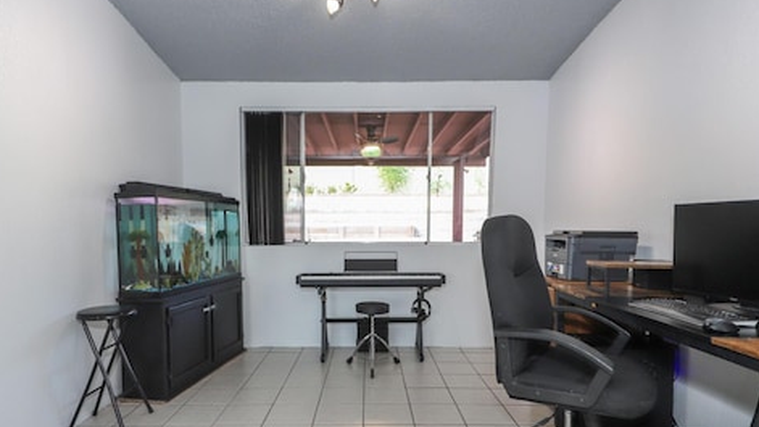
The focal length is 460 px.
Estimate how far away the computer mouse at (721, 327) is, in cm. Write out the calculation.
Edges: (704, 324), (739, 329)
Actual size ≈ 12.3 cm
Size in the image = √((739 − 704)² + (329 − 324)²) = 35 px
Distance = focal length × actual size / size in the image = 460 × 12.3 / 35 = 161.7 cm
